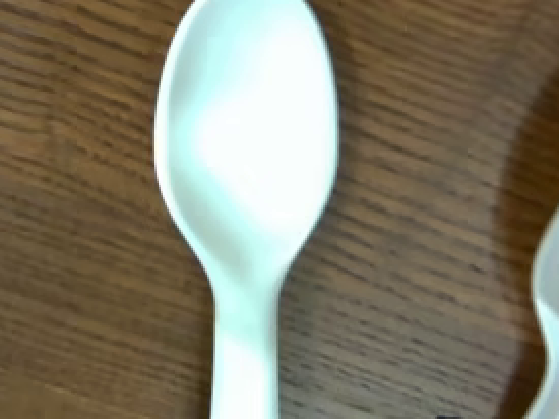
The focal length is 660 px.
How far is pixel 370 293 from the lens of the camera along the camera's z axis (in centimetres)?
13.9

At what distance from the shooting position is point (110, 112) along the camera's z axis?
0.12 meters

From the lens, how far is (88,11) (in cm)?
11.6

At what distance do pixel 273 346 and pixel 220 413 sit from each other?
1.9 cm

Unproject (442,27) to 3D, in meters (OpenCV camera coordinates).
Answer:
(0.029, -0.034, 0.125)

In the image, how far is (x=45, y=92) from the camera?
11.9cm

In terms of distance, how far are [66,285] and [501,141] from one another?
0.298ft

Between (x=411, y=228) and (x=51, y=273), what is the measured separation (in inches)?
2.88

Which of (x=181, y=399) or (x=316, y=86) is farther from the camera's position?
(x=181, y=399)

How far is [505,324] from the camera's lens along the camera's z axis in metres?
0.14

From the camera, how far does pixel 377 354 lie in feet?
0.47

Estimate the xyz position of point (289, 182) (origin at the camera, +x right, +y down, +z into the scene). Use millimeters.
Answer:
(1, -5, 121)

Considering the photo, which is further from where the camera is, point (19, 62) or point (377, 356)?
point (377, 356)

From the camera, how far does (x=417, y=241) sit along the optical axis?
137 millimetres

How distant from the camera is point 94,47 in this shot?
0.12 meters

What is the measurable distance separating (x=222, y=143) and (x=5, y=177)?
4.4 cm

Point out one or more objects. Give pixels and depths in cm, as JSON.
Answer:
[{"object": "white spoon", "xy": [249, 127], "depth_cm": 11.7}]
